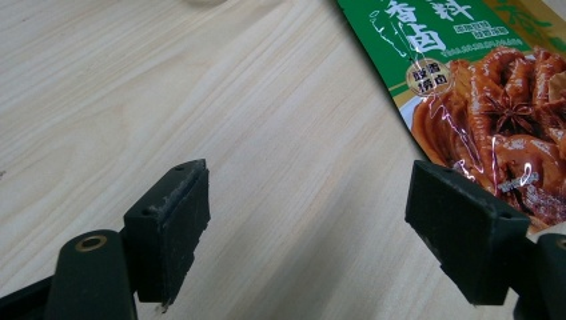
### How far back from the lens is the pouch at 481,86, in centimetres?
16.1 cm

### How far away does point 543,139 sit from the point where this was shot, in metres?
0.147 m

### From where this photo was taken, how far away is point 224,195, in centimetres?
13.3 cm

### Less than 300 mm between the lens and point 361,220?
yes

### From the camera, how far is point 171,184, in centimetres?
7.6 cm

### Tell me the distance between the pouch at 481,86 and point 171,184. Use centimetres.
17.1 cm

